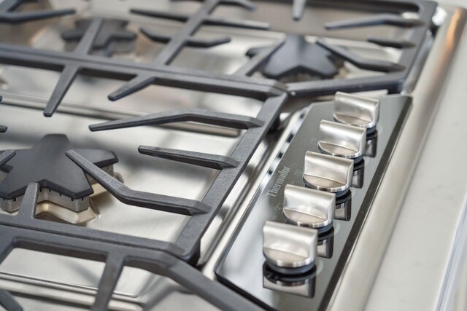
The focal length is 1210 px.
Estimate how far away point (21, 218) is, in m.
0.948
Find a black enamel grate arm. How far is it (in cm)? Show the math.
Pixel: (182, 117)
Edge pixels: (89, 126), (260, 120)
Apparent size = √((260 − 89)² + (126 − 120)²) = 171 px
Real size ≈ 15.3 cm
Distance from the camera = focal length × real size / apparent size = 1210 × 15.3 / 171 = 108.3 cm
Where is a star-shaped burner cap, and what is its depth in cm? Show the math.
Pixel: (298, 59)
Edge pixels: (246, 54), (341, 64)
Apparent size = √((341 − 246)² + (64 − 54)²) = 96 px
Real size ≈ 9.7 cm
Distance from the camera = focal length × real size / apparent size = 1210 × 9.7 / 96 = 122.3 cm
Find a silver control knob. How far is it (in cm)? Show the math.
Pixel: (289, 245)
Edge pixels: (263, 238), (316, 252)
Apparent size = √((316 − 263)² + (252 − 238)²) = 55 px
Real size ≈ 4.1 cm
Distance from the camera = focal length × real size / apparent size = 1210 × 4.1 / 55 = 90.2 cm
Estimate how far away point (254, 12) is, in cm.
137.5
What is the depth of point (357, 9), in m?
1.364
